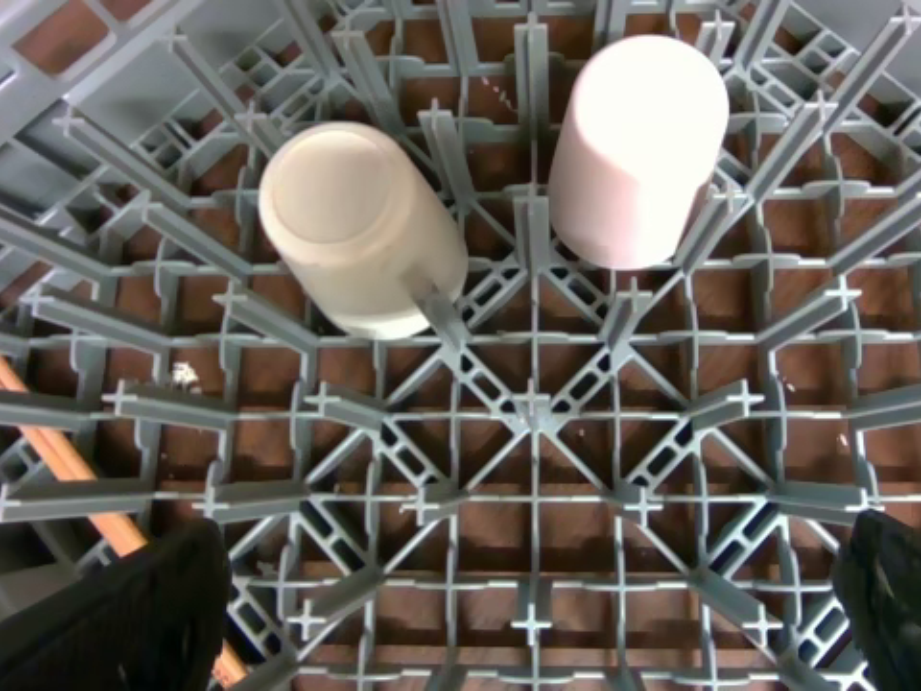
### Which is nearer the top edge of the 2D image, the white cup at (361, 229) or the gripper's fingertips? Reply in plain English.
The white cup at (361, 229) is nearer the top of the 2D image than the gripper's fingertips.

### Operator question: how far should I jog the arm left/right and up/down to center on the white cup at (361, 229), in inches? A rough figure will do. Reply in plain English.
The alignment correction needed for the white cup at (361, 229) in the gripper's own frame is 2in left and 1in up.

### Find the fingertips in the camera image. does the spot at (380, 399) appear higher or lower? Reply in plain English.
The spot at (380, 399) is higher in the camera image.

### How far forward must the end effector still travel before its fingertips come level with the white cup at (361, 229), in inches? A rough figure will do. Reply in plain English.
The fingertips would come level with the white cup at (361, 229) after a forward move of 6in.

